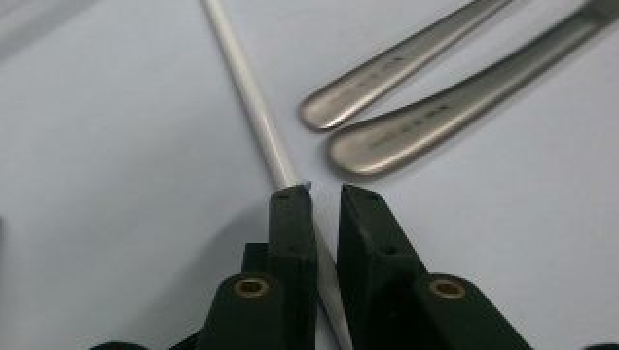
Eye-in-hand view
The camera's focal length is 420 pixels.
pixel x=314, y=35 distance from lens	14.4 cm.
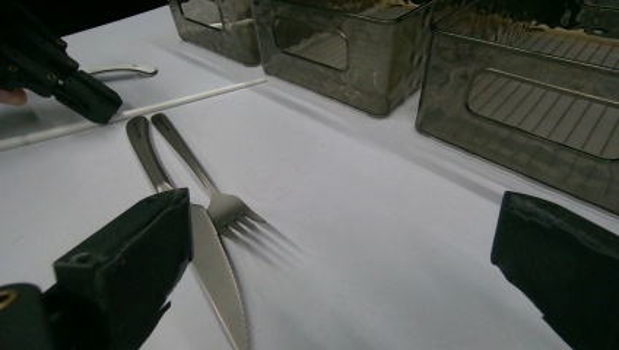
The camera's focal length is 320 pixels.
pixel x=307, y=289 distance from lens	16.1 cm.
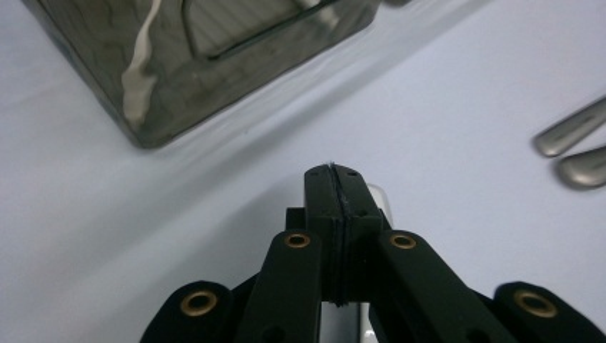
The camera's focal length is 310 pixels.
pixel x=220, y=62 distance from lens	12.0 cm.
